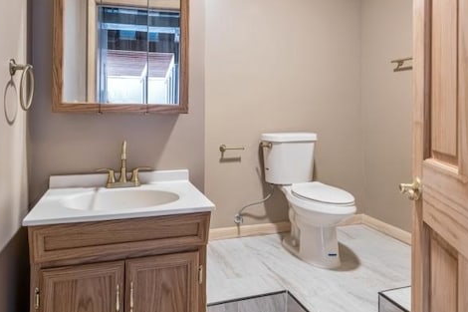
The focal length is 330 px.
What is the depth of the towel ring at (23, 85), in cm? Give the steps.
Opposite edges: (20, 63), (27, 111)
Real size ~ 19.1 cm
Apparent size = sqrt((27 - 20)**2 + (111 - 63)**2) = 49 px
Depth = focal length * real size / apparent size = 330 * 19.1 / 49 = 128.6 cm
